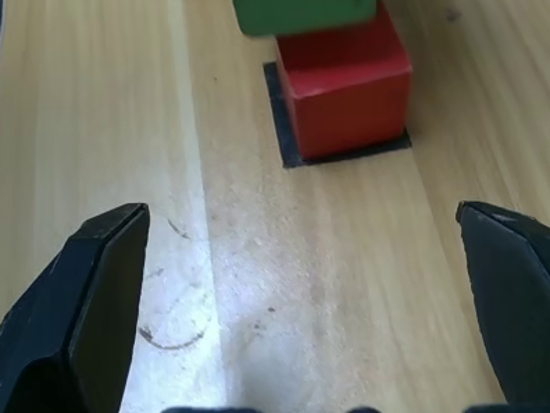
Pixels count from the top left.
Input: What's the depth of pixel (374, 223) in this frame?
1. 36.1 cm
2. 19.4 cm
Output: 2
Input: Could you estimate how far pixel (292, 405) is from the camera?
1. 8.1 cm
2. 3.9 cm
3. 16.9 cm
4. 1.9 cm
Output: 3
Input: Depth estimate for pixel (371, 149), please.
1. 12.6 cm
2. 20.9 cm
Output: 2
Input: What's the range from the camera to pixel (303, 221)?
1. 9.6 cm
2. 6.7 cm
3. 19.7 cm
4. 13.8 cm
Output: 3
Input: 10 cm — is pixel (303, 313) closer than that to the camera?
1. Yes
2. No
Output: 2
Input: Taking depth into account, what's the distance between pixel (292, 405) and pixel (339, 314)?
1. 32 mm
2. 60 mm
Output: 1
